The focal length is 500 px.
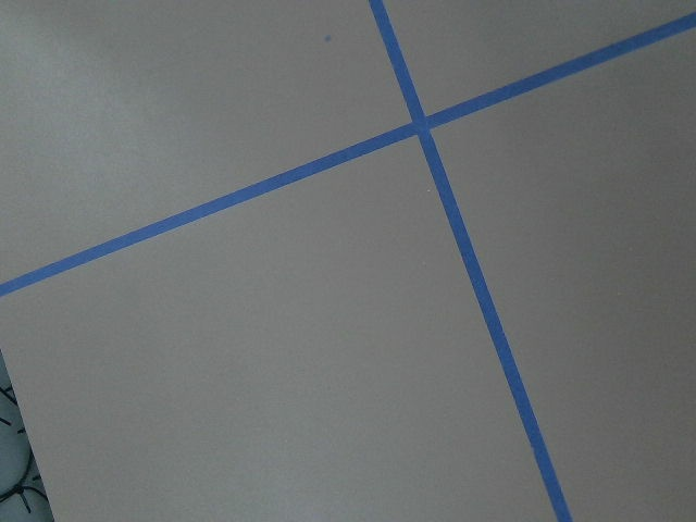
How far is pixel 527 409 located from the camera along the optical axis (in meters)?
0.378

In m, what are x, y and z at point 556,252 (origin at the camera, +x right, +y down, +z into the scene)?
(0.154, -0.008, 0.375)

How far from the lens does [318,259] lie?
40.0 centimetres

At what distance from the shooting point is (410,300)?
1.279 feet

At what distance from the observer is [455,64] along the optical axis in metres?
0.384

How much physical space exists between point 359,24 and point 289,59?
0.061m

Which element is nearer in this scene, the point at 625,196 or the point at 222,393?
the point at 625,196

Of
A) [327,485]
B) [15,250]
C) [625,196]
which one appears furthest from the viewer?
[15,250]

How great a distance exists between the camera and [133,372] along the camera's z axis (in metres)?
0.423

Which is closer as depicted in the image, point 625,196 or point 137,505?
point 625,196

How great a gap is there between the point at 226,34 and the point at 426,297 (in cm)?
26.6

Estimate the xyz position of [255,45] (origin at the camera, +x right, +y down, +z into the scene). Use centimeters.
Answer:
(-7.5, -17.5, 40.5)

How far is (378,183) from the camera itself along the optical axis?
39.3 cm

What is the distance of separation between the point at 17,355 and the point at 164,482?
170 millimetres

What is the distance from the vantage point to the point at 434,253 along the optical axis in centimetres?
38.7

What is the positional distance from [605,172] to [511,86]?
0.093 metres

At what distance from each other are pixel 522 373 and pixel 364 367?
119 millimetres

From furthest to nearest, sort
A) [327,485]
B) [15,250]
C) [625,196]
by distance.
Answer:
1. [15,250]
2. [327,485]
3. [625,196]

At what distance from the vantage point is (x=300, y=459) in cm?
40.3

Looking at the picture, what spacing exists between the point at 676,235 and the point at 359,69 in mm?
265

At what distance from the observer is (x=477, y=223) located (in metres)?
0.382

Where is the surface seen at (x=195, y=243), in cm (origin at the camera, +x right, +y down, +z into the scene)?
(-12.5, -1.7, 41.4)
